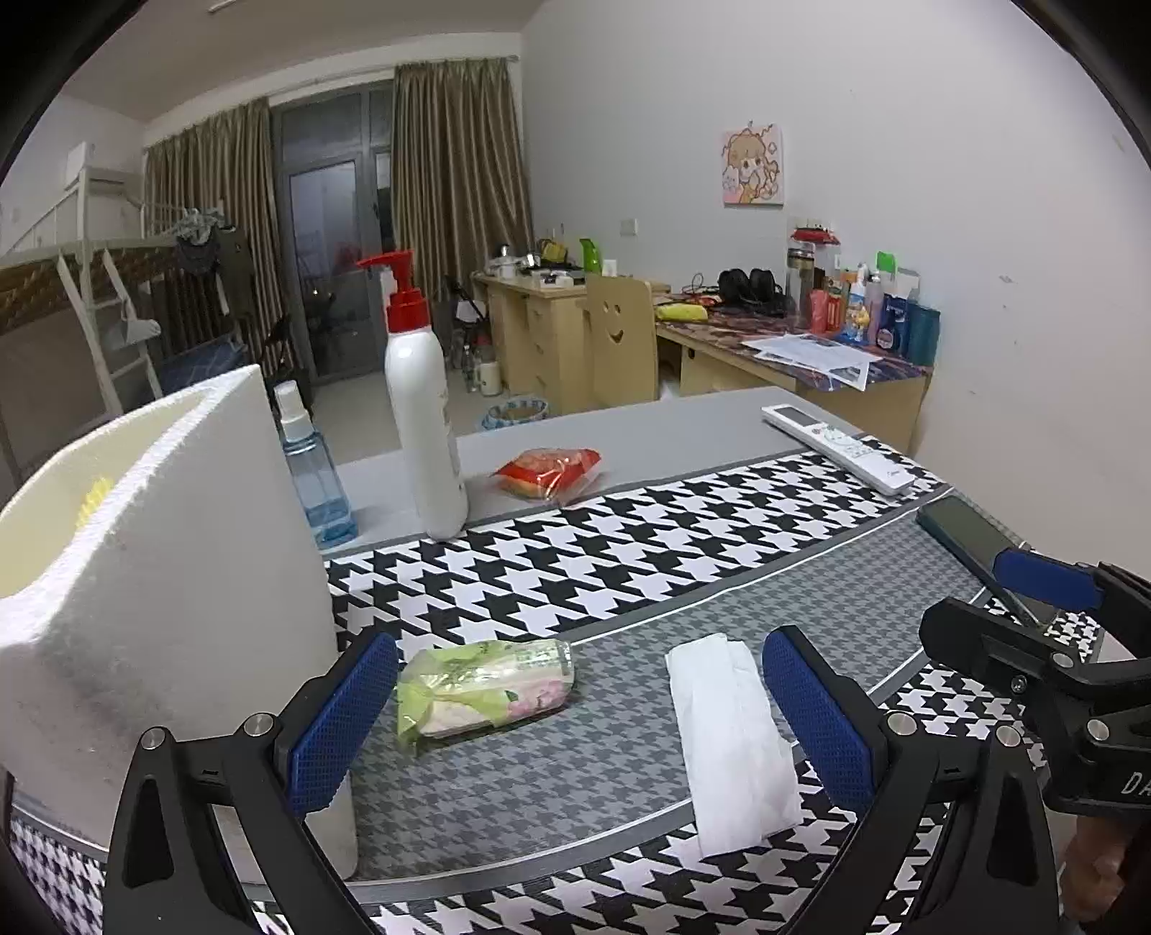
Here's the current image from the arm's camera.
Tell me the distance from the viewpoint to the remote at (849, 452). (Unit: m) about 0.369 m
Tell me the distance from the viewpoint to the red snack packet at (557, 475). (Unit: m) about 0.338 m
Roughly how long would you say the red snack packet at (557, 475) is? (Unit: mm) about 81 mm
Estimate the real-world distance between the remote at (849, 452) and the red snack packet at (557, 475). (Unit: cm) about 27.9 cm
